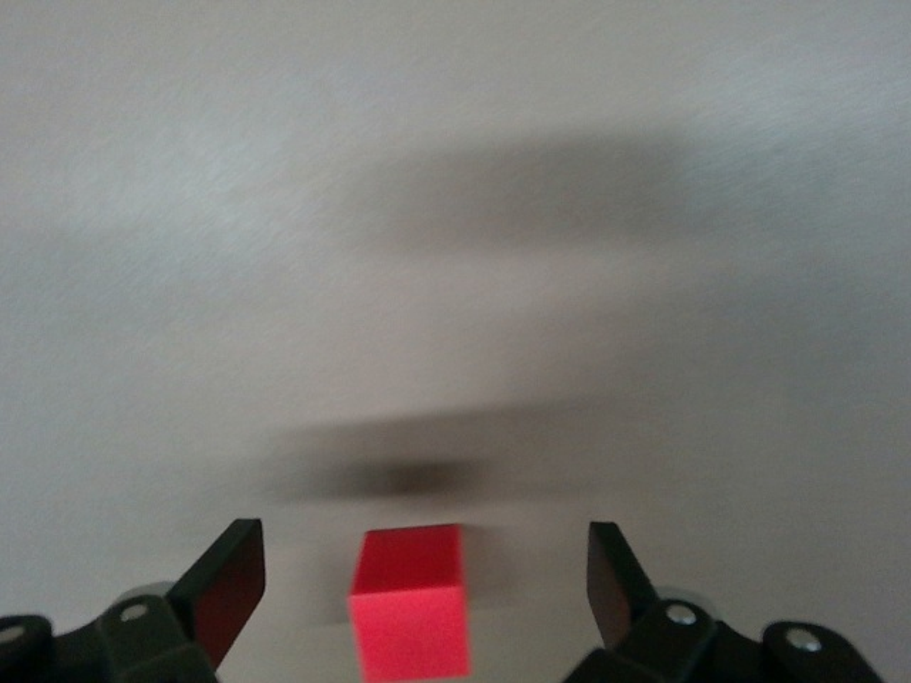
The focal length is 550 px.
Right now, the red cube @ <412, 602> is 15 mm from the gripper tips.
